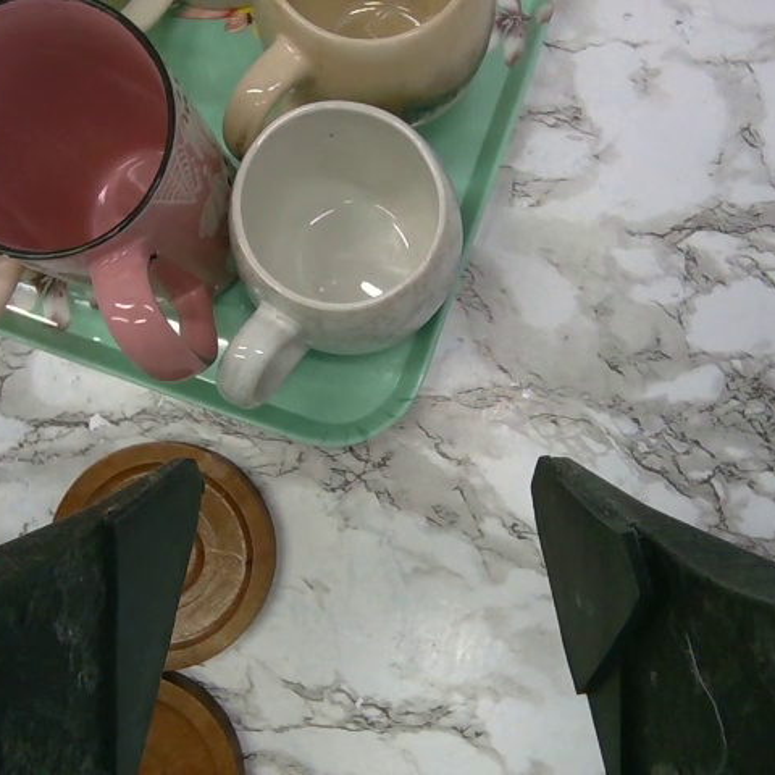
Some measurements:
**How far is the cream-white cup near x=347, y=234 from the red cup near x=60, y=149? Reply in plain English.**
About 12.7 cm, straight-line.

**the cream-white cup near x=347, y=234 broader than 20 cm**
no

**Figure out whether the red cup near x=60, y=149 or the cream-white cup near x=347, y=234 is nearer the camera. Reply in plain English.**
The red cup is the nearer one.

